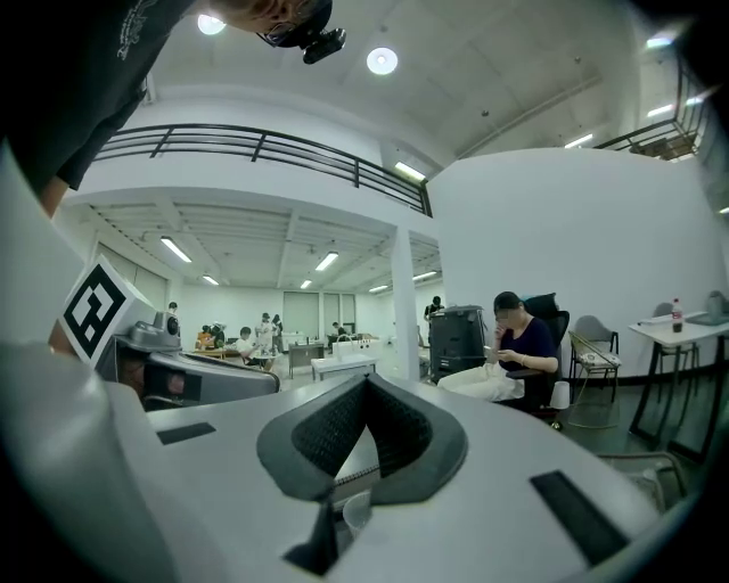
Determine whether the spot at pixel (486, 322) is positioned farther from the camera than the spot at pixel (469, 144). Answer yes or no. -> No
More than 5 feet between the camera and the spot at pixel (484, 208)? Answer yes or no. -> Yes
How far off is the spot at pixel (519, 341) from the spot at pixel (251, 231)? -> ~11.8 feet
